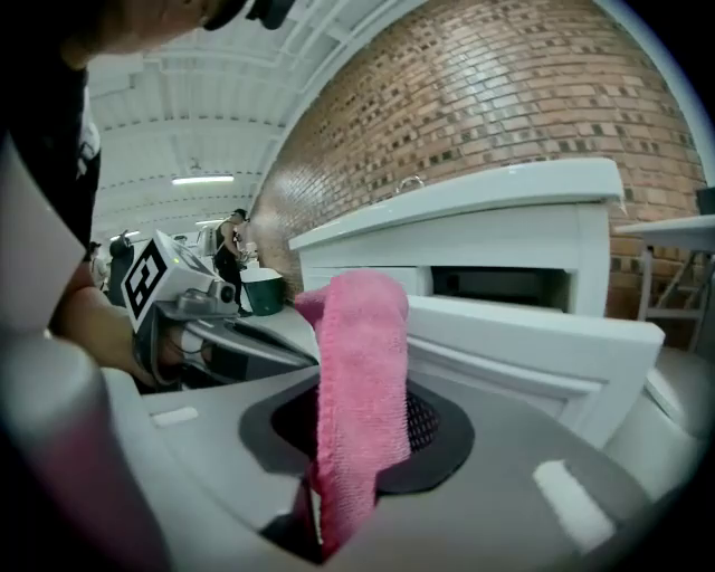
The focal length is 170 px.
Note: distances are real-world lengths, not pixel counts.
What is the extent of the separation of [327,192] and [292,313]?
5.474ft

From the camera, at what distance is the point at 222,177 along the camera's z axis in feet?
7.894

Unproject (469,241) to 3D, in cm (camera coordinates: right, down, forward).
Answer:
(19.4, -7.3, 26.3)

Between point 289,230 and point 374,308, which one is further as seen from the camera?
point 289,230

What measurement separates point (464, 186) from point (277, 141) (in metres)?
3.296

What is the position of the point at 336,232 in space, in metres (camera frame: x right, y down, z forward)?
(-0.067, -0.149, 0.484)

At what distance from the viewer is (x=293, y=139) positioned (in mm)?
1725

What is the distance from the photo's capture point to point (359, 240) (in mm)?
480

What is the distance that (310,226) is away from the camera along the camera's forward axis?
5.526 ft

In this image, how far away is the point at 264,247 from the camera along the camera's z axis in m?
3.664

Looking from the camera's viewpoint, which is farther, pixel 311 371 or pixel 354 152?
pixel 354 152

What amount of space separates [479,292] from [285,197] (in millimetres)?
2567

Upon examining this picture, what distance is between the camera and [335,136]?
1138 mm

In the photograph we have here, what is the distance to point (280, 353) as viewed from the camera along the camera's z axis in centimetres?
11.6

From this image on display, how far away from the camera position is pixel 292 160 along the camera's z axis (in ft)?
5.971

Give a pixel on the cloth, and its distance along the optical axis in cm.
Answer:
[359, 391], 6.1 cm

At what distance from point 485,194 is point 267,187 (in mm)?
3772
